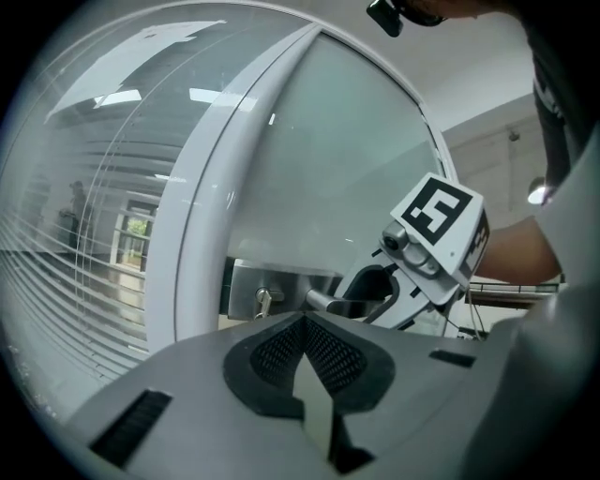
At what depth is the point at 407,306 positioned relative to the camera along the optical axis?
106mm

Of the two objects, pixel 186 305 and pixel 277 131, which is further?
pixel 277 131

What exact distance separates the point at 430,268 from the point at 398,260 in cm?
3.5

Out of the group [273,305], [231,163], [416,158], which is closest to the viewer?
[231,163]

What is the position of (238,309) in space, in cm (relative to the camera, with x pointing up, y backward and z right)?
(-8.0, -14.6, -7.2)

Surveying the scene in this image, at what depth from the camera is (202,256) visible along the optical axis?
109mm

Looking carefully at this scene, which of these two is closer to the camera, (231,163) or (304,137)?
(231,163)

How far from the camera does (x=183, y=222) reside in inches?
3.99

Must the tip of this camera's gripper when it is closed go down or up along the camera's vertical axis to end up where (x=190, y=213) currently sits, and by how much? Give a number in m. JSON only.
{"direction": "up", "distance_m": 0.077}

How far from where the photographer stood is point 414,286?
11.0cm

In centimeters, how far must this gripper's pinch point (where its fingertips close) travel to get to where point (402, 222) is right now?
12.4

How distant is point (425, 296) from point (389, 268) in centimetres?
4.9

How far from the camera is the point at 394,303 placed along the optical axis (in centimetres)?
11.5

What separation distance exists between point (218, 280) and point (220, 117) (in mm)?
179

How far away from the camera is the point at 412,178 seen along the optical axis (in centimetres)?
37.0

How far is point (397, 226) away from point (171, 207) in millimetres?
220

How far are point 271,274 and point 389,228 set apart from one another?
0.472 ft

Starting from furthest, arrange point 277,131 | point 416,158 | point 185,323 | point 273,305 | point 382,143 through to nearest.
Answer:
point 416,158, point 382,143, point 277,131, point 273,305, point 185,323

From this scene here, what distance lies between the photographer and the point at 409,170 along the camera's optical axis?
36.6 cm

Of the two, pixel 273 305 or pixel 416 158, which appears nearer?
pixel 273 305

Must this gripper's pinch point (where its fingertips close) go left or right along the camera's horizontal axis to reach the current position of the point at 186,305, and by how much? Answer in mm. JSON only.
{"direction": "left", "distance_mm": 108}

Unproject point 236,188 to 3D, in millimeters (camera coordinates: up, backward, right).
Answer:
(55, -138, -68)

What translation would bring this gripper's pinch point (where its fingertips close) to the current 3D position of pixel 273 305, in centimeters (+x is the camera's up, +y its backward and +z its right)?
(-2.6, -5.3, -4.2)

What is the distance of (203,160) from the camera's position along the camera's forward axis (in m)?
0.110

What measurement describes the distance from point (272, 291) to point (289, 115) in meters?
0.296

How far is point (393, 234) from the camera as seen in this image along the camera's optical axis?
13.2cm

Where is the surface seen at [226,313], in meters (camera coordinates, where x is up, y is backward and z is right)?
(-0.084, -0.141, -0.086)
